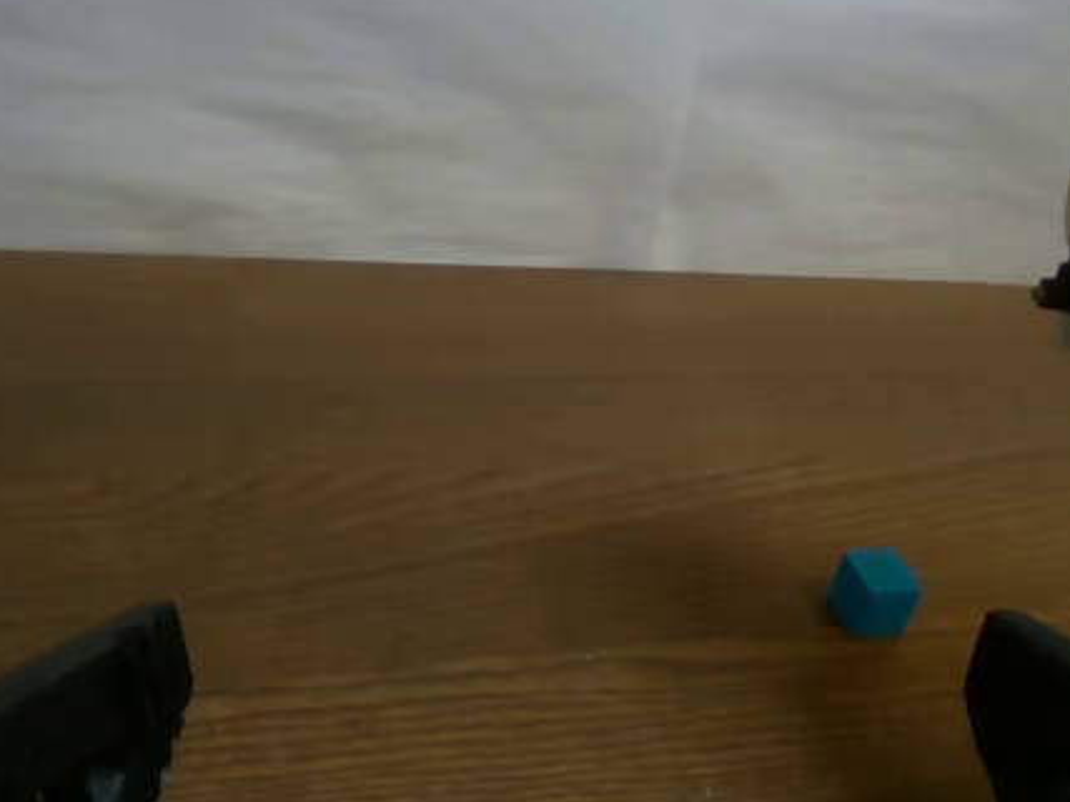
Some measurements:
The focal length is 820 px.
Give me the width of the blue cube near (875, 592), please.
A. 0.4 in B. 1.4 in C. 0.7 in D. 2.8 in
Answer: B
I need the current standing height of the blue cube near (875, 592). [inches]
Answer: 1.0 in.
